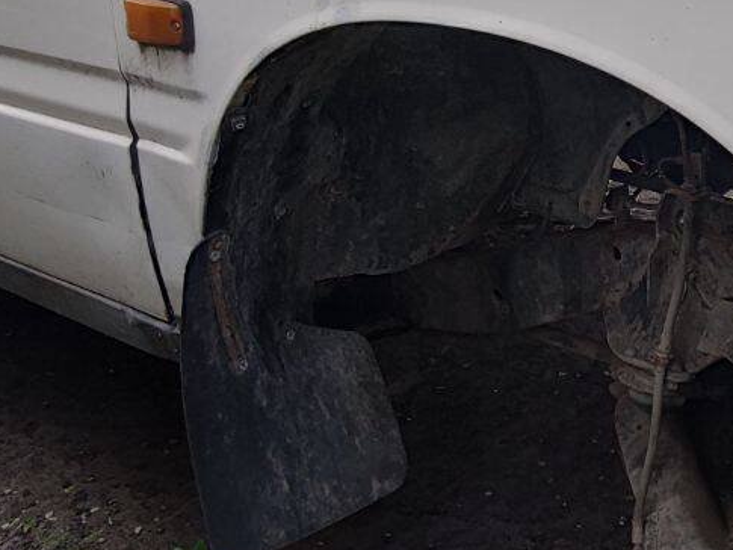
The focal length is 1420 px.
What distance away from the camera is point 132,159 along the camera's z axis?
2.14 m

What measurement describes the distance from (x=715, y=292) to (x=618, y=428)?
0.34 m

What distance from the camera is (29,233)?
8.06 feet

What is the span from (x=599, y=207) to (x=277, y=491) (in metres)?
0.64

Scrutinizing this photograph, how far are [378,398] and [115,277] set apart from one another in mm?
442

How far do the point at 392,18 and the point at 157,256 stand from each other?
0.65 meters

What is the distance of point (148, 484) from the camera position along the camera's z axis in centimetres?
280

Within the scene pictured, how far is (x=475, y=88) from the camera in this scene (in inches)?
82.0

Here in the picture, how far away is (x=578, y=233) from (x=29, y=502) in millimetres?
1184

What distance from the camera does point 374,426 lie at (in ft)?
7.33

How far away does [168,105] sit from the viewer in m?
2.05

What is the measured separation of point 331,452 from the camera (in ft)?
7.24

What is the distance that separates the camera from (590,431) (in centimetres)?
286

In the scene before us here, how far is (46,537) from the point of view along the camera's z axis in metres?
2.66

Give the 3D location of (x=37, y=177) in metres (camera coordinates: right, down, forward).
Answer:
(-0.50, -0.16, 2.36)

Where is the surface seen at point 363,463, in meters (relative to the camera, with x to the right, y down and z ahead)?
(0.01, 0.28, 2.22)

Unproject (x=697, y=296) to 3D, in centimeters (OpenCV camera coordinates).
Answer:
(44, 3, 185)
